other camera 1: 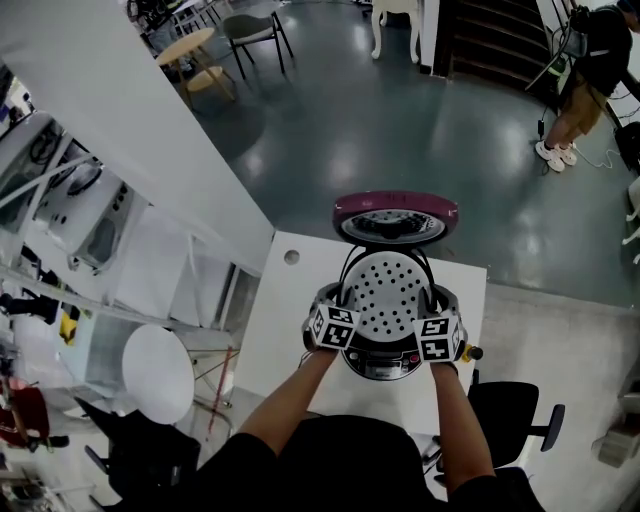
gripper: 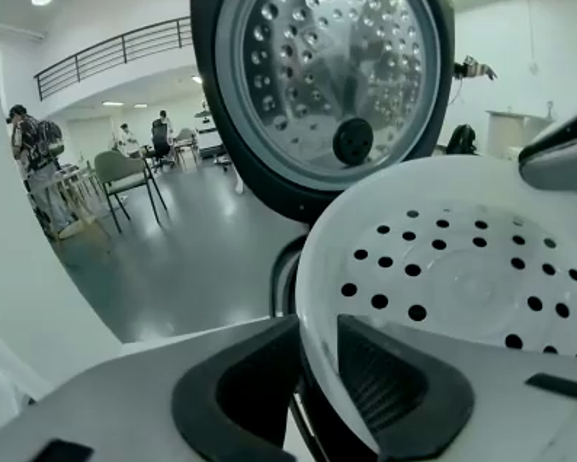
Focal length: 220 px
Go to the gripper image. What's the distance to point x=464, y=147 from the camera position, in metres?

~2.33 m

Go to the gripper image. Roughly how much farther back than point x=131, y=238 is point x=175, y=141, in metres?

~2.57 m

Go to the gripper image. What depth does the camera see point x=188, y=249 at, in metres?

~1.66 m

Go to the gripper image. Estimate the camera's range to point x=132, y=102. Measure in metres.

~4.08 m

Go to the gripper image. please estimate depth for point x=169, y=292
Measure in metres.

~1.28 m

